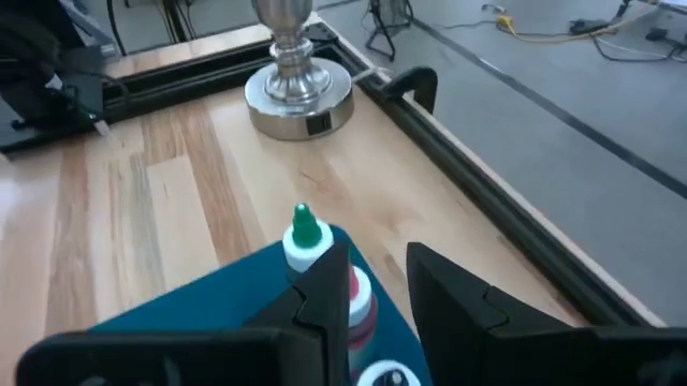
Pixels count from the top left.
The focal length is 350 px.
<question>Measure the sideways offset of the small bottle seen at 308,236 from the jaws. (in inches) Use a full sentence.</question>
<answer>Compared with the fingertips, the small bottle seen at 308,236 sits off to the side by 1.1 in left.</answer>
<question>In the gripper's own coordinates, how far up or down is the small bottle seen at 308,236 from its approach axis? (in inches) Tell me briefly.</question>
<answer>Move the gripper 1.0 in down.</answer>
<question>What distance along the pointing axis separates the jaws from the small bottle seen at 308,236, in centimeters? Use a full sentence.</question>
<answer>The gripper's remaining advance to be level with the small bottle seen at 308,236 is 6.2 cm.</answer>
